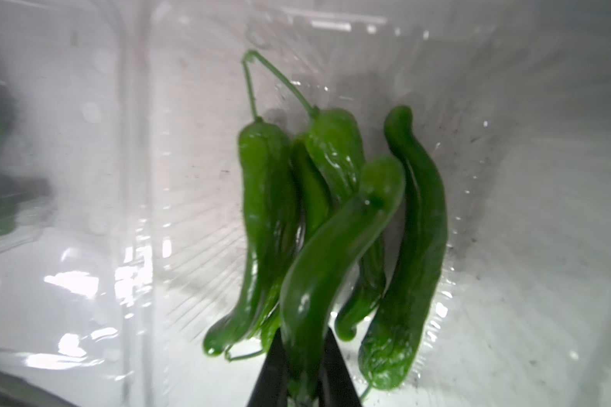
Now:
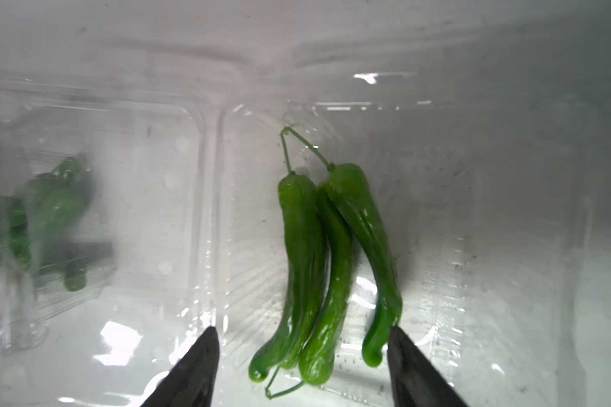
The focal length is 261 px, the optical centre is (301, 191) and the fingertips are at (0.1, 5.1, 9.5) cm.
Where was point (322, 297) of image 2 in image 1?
[291, 272]
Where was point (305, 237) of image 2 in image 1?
[270, 209]
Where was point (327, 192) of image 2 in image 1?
[307, 148]
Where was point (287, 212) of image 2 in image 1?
[248, 176]
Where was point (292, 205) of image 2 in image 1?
[255, 166]
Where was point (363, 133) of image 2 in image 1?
[362, 68]
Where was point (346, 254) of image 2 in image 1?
[323, 226]
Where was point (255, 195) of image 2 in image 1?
[203, 144]
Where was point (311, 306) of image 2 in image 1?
[277, 279]
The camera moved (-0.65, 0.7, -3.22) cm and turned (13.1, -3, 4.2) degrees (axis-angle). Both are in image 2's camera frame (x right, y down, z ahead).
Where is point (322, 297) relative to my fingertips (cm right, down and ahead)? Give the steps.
Match in image 1: (291, 272)
Lens distortion: small
With the camera's turn undone = (291, 272) rotated by (-13.1, 3, -4.2) degrees = (313, 344)
Parallax in y = 344 - 297 = 47 px
Pixels from centre = 344 - 191 = 153 px
Depth = (focal length * move down - pixels from centre * move ahead) / parallax = (261 * 0.7 - 153 * (-3.22)) / 47 = (182.7 - (-492.66)) / 47 = 675.36 / 47 = 14.4 cm
Right of the camera ≈ 1.2 cm
Down from the camera ≈ 5.5 cm
From the fingertips = (right, down, depth) - fingertips = (1.2, 5.5, 14.4) - (0.1, 5.1, 9.5) = (1.1, 0.4, 4.9) cm
If I closed now, would that point be between the fingertips? no
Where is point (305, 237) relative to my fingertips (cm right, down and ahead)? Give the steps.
Match in image 1: (270, 209)
Lens distortion: small, but non-square pixels can throw off triangulation
Estimated depth ≈ 12.5 cm
Right of the camera ≈ 0.2 cm
Down from the camera ≈ 2.0 cm
From the fingertips = (right, down, depth) - fingertips = (0.2, 2.0, 12.5) - (0.1, 5.1, 9.5) = (0.1, -3.1, 3.0) cm
If I closed now, would that point be between the fingertips? no
